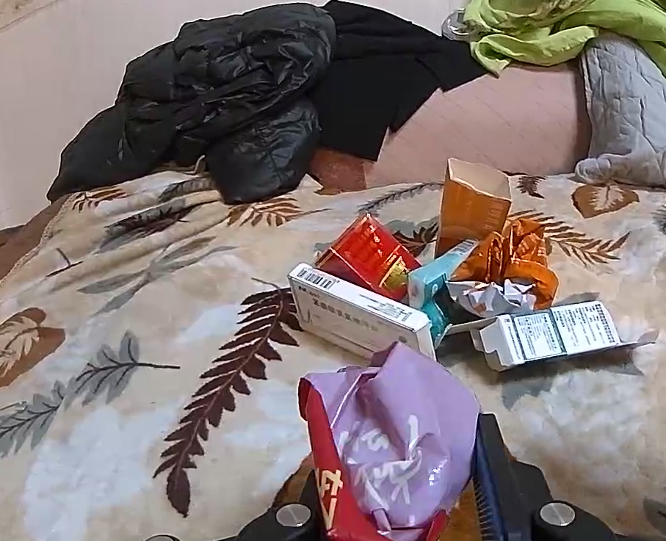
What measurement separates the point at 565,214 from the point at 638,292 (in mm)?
186

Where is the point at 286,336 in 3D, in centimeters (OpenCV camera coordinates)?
(-3.6, 4.9, 33.5)

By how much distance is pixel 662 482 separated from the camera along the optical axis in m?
0.162

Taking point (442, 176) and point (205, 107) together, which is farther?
point (442, 176)

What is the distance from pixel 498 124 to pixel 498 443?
27.13 inches

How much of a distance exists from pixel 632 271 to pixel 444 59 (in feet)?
1.655

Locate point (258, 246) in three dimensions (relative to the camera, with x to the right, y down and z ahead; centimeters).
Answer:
(-8.0, -2.6, 48.2)

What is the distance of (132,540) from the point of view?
18.1cm

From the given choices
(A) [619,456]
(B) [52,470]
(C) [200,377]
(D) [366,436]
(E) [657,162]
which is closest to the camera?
(D) [366,436]

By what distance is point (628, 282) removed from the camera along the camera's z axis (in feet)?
1.126

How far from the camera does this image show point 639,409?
0.213 metres

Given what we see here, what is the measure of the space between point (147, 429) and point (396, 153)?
1.833 feet

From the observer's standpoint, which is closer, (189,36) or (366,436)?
(366,436)

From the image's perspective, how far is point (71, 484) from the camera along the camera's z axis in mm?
212

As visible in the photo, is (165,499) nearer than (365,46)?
Yes

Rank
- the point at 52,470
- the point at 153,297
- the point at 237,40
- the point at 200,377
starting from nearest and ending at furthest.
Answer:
the point at 52,470, the point at 200,377, the point at 153,297, the point at 237,40

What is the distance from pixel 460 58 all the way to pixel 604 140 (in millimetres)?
281

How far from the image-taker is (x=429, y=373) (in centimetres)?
10.2

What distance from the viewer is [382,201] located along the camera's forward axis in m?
0.594

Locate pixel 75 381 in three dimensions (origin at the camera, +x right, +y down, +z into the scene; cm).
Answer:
(-19.3, 7.4, 28.7)

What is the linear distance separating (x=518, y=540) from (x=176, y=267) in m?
0.451

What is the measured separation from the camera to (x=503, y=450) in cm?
9.2

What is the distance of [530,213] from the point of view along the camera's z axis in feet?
1.655
